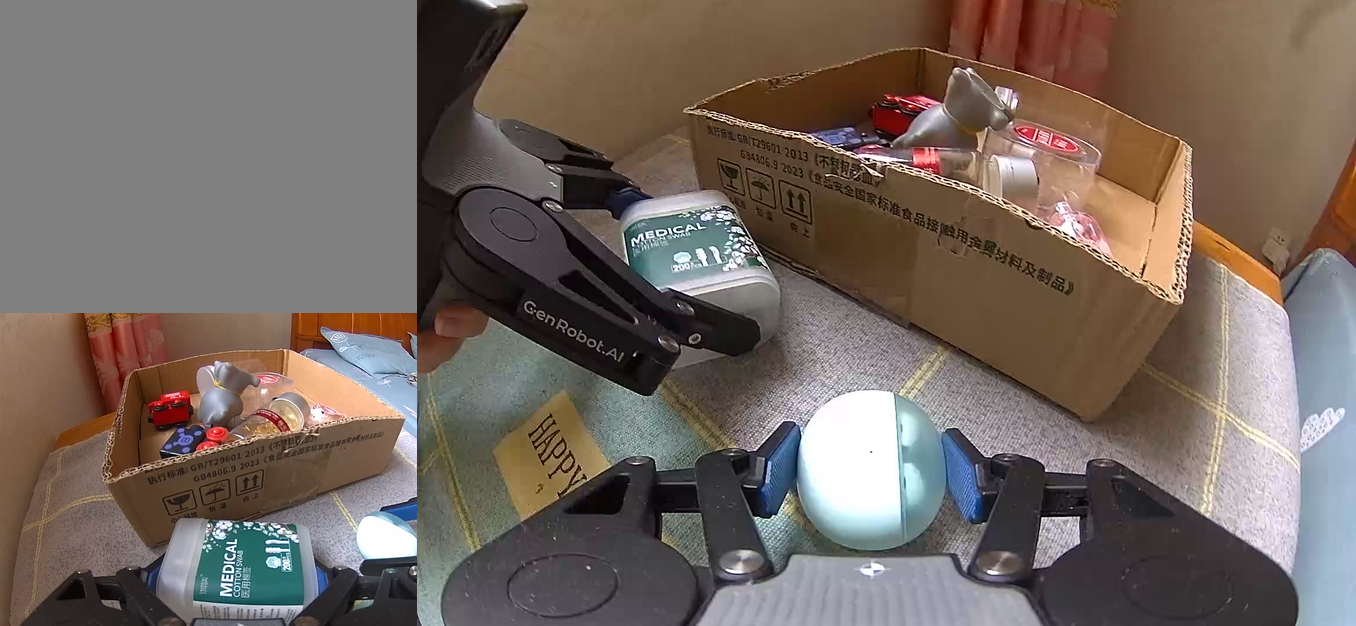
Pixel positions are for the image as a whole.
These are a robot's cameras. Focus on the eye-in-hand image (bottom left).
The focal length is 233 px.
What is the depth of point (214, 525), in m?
0.136
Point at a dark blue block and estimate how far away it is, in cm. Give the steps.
Position in the image: (183, 442)
Endpoints: (162, 445), (205, 435)
Apparent size = √((205 − 162)² + (445 − 435)²) = 44 px
Real size ≈ 3.7 cm
Distance from the camera = focal length × real size / apparent size = 233 × 3.7 / 44 = 19.6 cm
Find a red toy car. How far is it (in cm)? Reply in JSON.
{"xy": [171, 409], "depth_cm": 23.9}
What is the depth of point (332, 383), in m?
0.251
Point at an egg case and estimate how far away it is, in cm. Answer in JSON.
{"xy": [387, 537], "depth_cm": 15.0}
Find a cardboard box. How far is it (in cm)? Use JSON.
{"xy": [272, 478], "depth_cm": 16.1}
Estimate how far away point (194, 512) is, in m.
0.159
